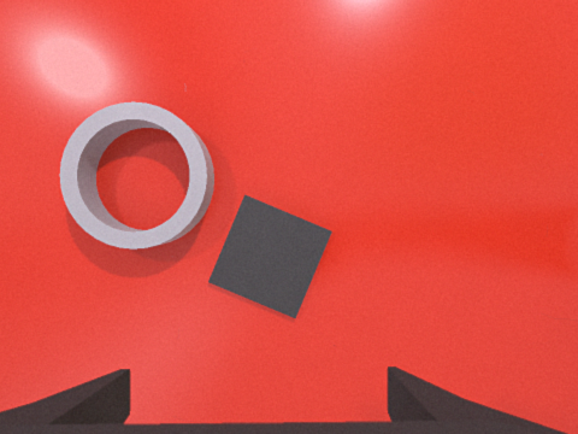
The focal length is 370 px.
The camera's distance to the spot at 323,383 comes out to 10.7 inches.
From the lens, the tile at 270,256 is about 10.5 inches away.
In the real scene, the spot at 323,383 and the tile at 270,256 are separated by 4.1 inches, point to point.
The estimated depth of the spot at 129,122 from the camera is 10.0 inches.
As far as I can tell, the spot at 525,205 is 10.6 inches from the camera.
